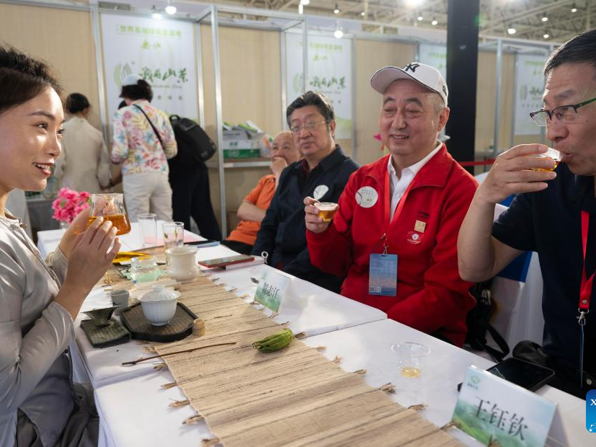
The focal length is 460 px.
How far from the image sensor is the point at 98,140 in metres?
4.46

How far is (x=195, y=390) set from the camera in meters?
0.96

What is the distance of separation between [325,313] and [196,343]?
43cm

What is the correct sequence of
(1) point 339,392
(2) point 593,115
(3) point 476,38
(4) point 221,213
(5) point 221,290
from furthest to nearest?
(4) point 221,213
(3) point 476,38
(5) point 221,290
(2) point 593,115
(1) point 339,392

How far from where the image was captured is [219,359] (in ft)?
3.63

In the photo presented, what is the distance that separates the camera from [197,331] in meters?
1.25

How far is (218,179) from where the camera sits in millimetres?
5648

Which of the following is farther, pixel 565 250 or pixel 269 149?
pixel 269 149

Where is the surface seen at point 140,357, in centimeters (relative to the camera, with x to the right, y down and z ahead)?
(-39, 33, 112)

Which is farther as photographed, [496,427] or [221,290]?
[221,290]

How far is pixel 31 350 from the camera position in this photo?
98cm

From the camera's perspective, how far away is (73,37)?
473cm

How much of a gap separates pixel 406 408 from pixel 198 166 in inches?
174

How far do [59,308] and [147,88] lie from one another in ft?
11.8

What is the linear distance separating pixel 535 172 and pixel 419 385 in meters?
0.64

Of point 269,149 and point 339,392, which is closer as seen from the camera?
point 339,392

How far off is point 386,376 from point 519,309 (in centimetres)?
100

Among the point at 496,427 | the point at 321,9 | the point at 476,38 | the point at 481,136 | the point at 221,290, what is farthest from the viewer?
the point at 321,9

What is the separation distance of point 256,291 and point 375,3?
1323cm

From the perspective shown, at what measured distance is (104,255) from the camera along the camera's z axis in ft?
3.90

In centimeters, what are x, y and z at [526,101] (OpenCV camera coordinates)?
(397, -213, 824)

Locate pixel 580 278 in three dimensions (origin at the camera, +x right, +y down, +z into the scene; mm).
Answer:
(835, 163, 1408)

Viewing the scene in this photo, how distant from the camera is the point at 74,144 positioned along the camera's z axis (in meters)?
4.31
